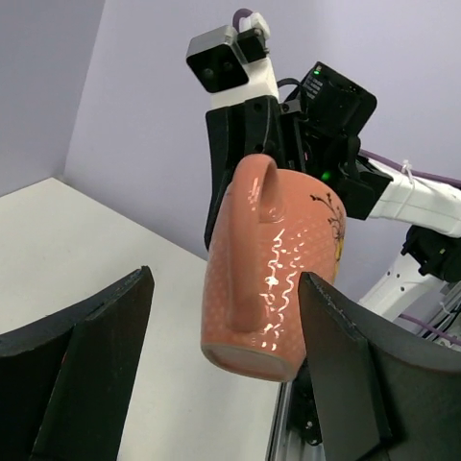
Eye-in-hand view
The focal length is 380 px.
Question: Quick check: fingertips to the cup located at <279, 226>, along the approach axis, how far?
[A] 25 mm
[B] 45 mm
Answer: B

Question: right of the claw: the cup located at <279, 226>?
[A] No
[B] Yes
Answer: B

